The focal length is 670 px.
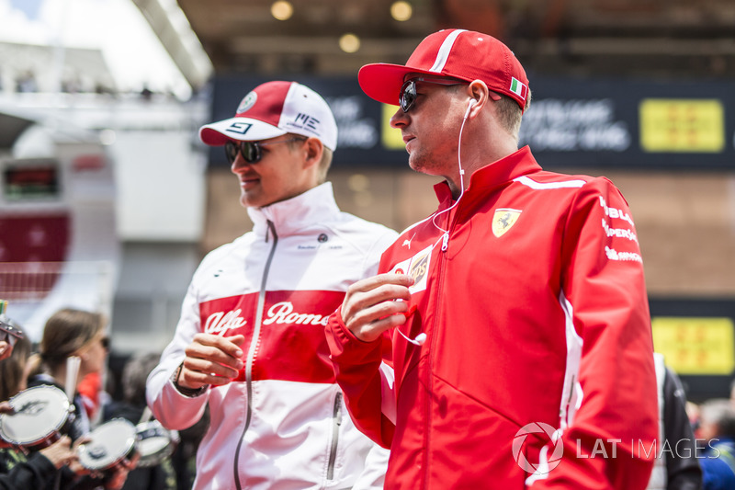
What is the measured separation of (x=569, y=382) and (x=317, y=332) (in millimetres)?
1045

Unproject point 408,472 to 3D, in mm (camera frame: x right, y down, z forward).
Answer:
(94, 520, 1545)

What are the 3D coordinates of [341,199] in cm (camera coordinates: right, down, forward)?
(-36, -63, 923)

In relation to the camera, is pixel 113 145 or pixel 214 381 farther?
pixel 113 145

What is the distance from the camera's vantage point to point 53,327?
3.63 metres

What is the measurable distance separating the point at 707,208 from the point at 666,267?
944mm

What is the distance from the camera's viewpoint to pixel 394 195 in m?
9.18

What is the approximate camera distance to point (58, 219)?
9.89m

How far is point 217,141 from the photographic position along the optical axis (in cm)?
280

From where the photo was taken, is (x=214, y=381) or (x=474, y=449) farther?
(x=214, y=381)

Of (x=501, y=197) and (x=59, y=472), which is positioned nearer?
(x=501, y=197)

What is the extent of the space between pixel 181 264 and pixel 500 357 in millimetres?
15645

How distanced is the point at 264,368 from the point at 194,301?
0.48 metres

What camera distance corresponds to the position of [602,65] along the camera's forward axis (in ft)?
35.9

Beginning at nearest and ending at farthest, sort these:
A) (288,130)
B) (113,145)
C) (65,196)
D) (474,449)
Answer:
(474,449), (288,130), (65,196), (113,145)

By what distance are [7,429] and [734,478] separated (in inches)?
136

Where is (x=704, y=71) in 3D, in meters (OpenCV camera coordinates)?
(5.26, -2.71, 10.55)

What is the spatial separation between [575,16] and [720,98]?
3231mm

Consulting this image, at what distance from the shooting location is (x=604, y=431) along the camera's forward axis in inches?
47.3

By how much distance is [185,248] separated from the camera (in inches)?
645

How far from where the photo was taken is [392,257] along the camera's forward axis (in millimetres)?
2004

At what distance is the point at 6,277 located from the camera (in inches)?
365

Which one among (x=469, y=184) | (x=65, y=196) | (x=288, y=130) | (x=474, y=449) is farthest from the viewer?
(x=65, y=196)
